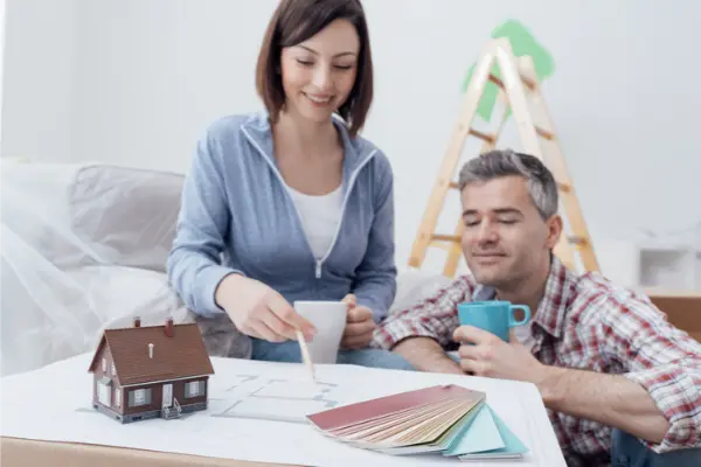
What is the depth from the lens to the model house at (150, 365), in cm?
58.5
